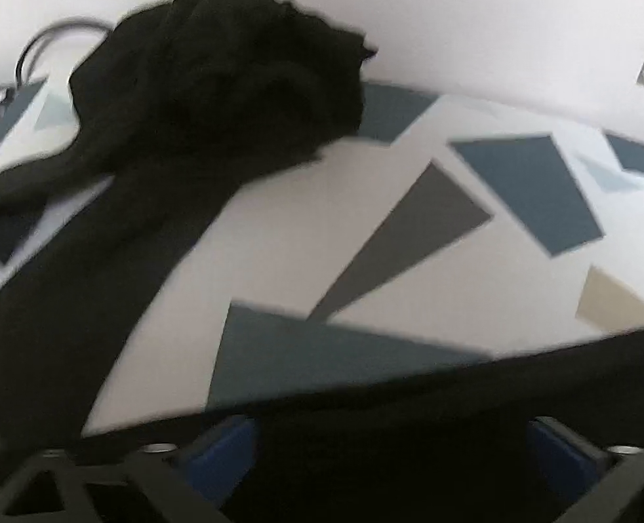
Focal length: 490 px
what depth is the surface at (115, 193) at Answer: 25 centimetres
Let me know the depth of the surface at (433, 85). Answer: 42 centimetres
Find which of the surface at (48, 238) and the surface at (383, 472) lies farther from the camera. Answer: the surface at (48, 238)
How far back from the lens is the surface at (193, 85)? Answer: 25 centimetres
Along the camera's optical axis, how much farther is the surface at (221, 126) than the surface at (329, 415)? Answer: 10 centimetres
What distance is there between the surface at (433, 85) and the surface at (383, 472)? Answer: 36 centimetres
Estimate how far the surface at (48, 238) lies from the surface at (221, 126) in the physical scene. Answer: 11 centimetres
